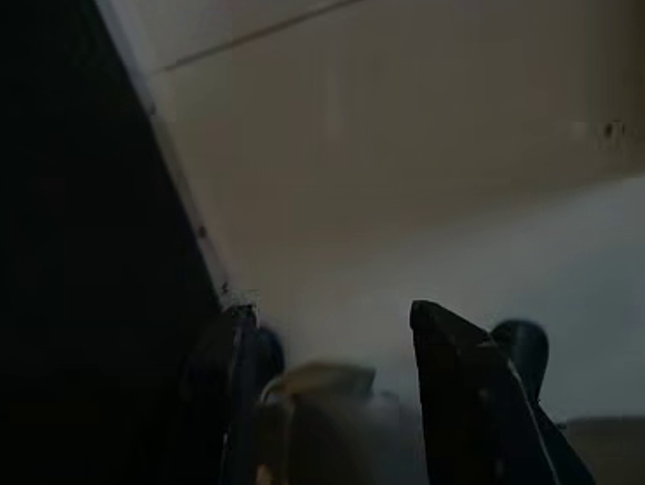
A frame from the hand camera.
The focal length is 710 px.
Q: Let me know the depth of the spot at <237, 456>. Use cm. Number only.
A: 7.4
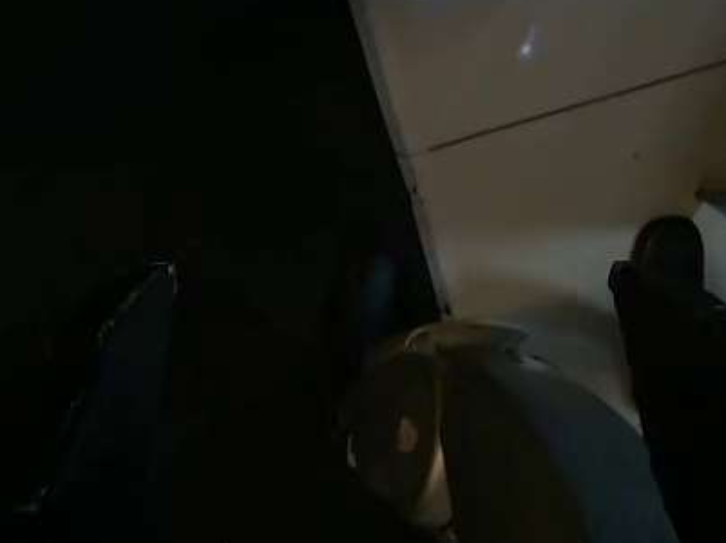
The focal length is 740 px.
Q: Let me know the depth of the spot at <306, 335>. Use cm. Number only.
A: 67.4
